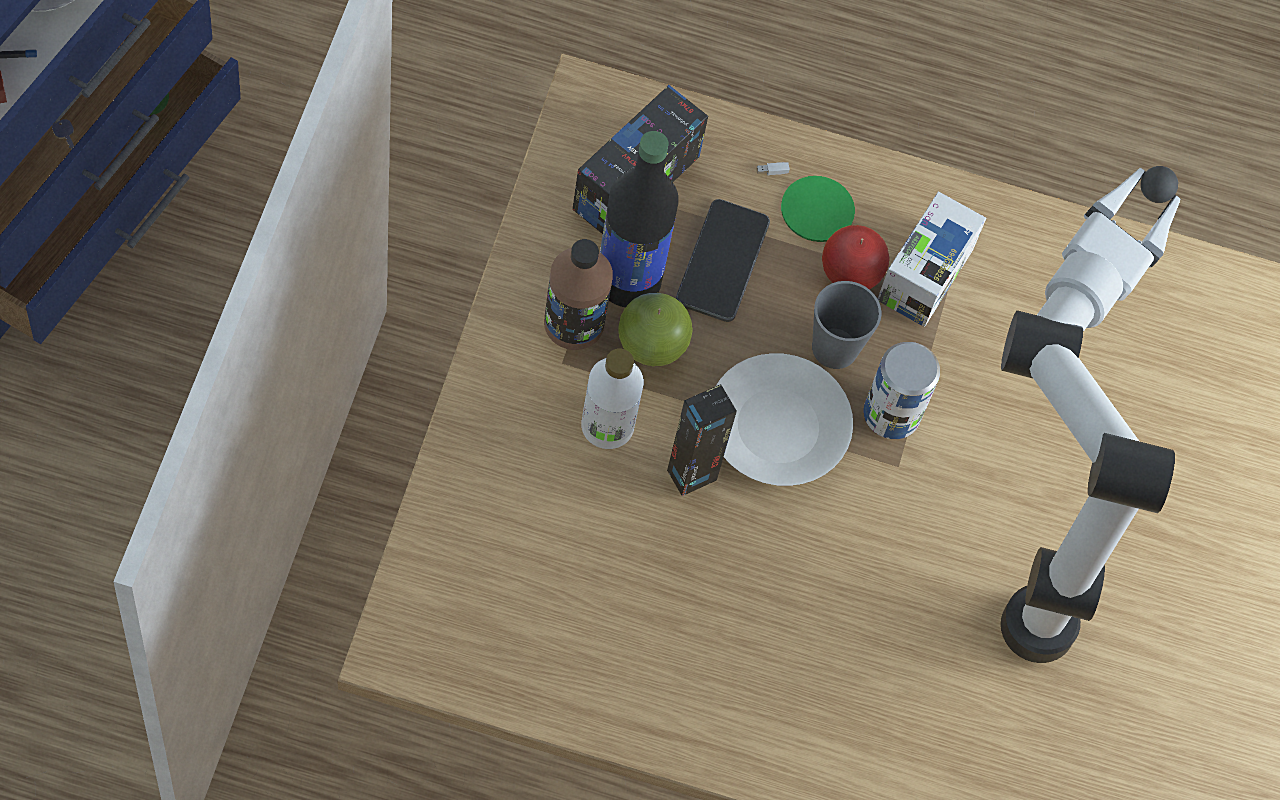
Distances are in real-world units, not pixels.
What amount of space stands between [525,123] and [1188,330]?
4.373 ft

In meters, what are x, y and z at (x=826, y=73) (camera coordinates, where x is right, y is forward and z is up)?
(0.292, 4.248, 0.512)

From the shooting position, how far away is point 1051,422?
10.142 feet

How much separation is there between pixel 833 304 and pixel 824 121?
1186mm

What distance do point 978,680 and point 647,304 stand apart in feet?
1.812

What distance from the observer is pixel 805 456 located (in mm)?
3038

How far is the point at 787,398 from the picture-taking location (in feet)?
10.067

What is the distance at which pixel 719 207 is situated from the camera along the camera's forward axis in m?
3.164

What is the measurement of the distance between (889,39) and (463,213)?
0.751 m

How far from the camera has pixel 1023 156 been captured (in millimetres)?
4215

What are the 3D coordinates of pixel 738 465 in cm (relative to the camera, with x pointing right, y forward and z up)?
(10.9, 300.8, -7.3)

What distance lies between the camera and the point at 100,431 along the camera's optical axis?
386.9 cm

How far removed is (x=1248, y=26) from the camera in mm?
4362

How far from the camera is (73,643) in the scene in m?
3.728

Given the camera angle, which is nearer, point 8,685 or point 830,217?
point 830,217

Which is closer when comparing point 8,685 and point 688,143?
point 688,143
